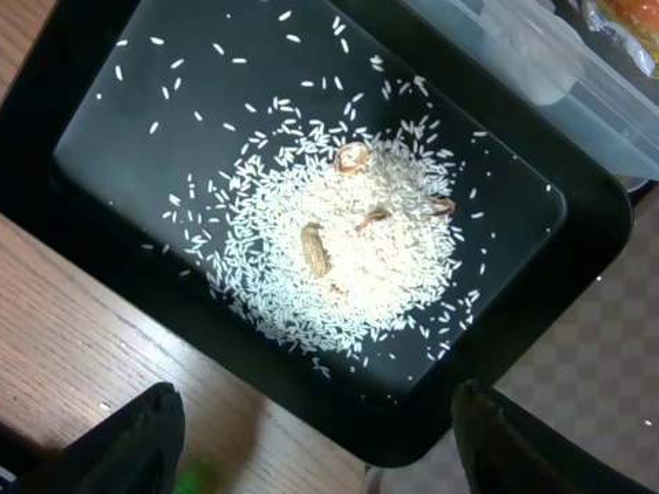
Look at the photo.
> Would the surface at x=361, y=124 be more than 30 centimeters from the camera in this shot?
No
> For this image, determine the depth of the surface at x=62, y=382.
27.5 centimeters
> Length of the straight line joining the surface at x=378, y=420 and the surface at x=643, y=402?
15.9 centimeters
